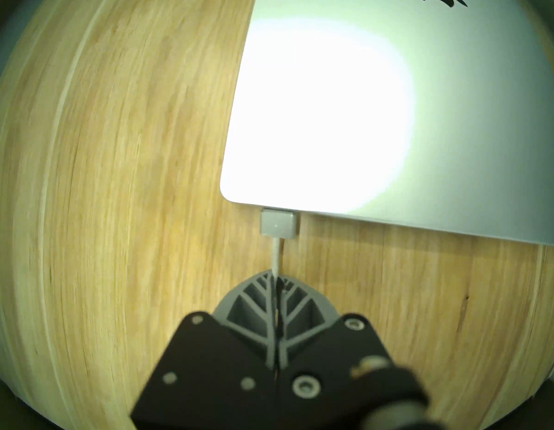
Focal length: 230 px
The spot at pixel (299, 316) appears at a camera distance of 3.2 in.
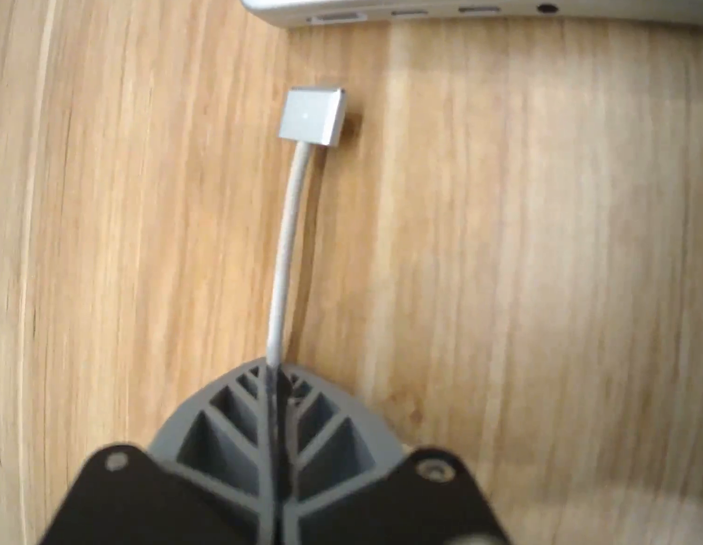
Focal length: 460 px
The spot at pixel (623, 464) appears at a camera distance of 3.2 in.
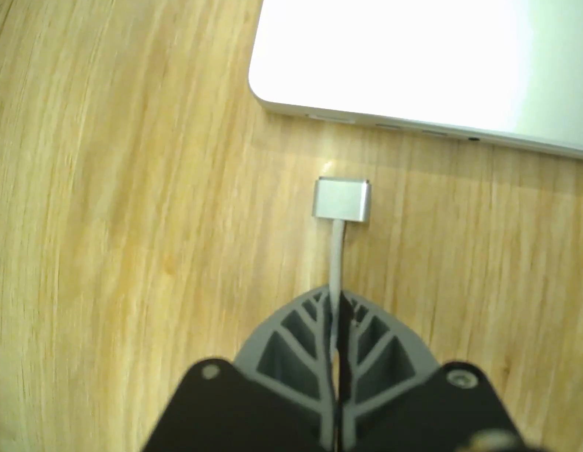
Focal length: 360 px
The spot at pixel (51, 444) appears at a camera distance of 5.4 in.
